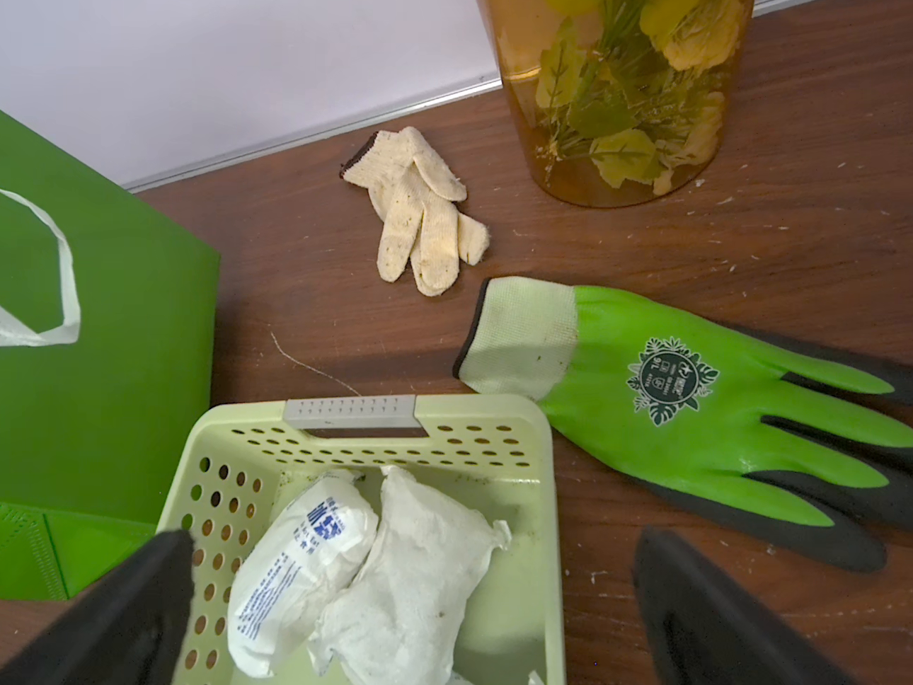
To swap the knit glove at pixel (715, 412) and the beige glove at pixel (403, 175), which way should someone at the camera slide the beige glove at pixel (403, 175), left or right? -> right
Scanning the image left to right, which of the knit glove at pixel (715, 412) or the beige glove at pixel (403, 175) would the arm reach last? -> the knit glove
